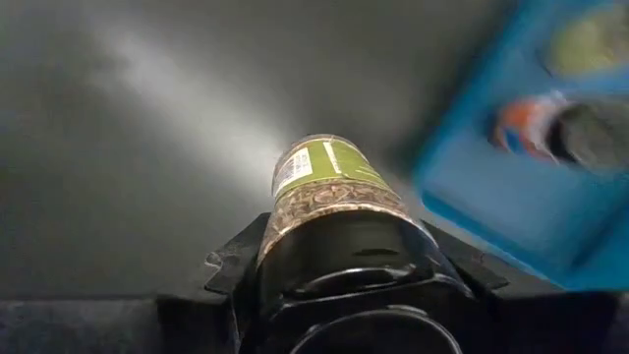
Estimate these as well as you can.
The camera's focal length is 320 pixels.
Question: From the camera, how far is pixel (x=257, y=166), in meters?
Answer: about 0.309 meters

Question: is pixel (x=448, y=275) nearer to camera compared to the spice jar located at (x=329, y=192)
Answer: yes

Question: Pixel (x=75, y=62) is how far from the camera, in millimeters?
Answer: about 310 millimeters

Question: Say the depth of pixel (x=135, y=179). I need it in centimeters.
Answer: about 32.3 centimeters

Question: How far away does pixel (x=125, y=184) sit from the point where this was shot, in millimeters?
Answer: about 325 millimeters

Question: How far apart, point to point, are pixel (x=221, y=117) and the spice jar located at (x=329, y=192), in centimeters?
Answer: about 24.4 centimeters

